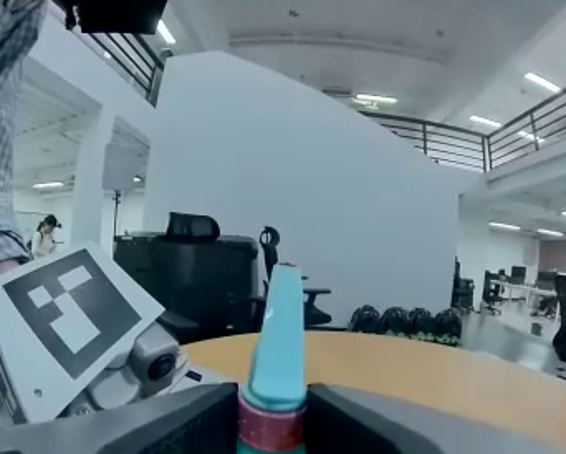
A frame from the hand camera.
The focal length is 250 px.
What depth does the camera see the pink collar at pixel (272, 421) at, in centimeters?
8.0 centimeters
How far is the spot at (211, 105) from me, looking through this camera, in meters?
2.614 meters
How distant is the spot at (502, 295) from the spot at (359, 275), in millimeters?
3674 millimeters
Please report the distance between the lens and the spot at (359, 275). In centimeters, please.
253.1 centimeters
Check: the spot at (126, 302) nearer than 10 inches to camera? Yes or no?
yes
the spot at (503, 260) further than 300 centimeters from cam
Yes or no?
yes
